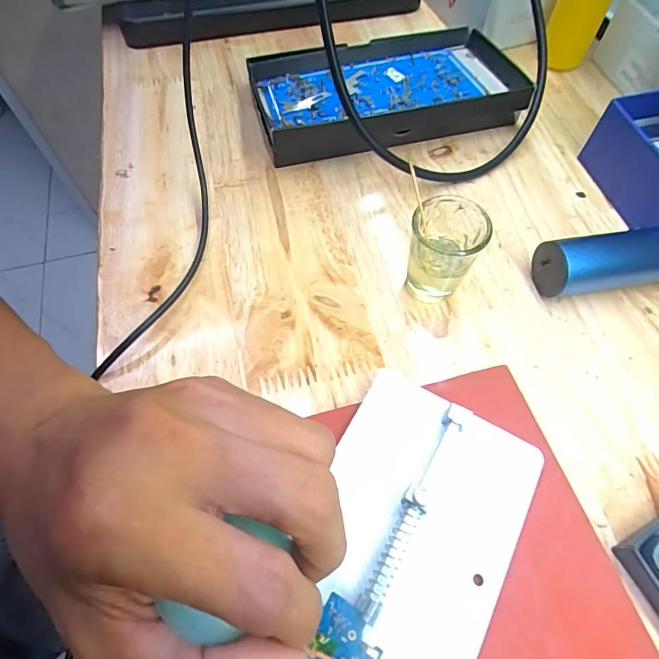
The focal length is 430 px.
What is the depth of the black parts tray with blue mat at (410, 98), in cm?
29.9
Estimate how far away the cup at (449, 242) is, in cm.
22.2
